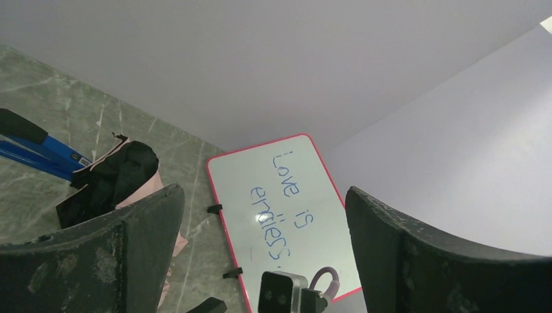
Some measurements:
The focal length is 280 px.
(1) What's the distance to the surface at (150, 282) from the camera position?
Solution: The camera depth at the surface at (150, 282) is 111 millimetres.
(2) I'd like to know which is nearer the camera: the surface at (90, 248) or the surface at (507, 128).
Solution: In the depth comparison of the surface at (90, 248) and the surface at (507, 128), the closer one is the surface at (90, 248).
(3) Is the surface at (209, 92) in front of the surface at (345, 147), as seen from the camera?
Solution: Yes
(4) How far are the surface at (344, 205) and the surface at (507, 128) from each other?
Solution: distance from the surface at (344, 205) to the surface at (507, 128) is roughly 451 millimetres
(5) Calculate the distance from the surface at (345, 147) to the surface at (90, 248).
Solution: The Euclidean distance from the surface at (345, 147) to the surface at (90, 248) measures 929 millimetres.
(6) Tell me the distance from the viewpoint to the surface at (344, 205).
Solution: Along the camera's viewing axis, the surface at (344, 205) is 707 millimetres out.
